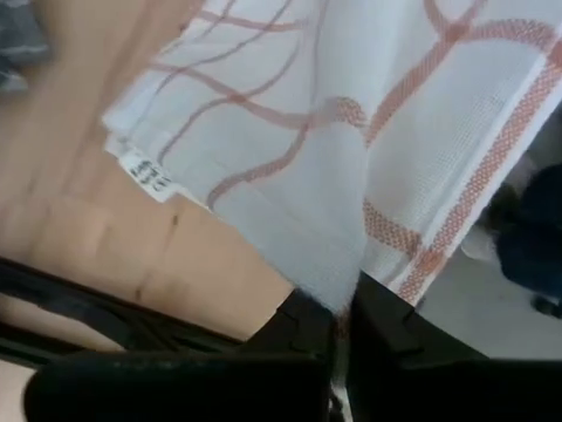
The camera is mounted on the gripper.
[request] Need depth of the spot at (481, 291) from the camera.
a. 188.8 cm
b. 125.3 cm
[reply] b
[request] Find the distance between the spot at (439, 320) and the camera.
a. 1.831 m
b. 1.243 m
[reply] b
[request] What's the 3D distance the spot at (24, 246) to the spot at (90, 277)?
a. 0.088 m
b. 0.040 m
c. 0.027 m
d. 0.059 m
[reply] d
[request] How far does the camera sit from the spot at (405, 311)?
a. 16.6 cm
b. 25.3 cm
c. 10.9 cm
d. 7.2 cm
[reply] d
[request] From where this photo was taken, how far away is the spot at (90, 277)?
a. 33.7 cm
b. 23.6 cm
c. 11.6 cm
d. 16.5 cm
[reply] a
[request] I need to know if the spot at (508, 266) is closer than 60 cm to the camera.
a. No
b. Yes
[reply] a
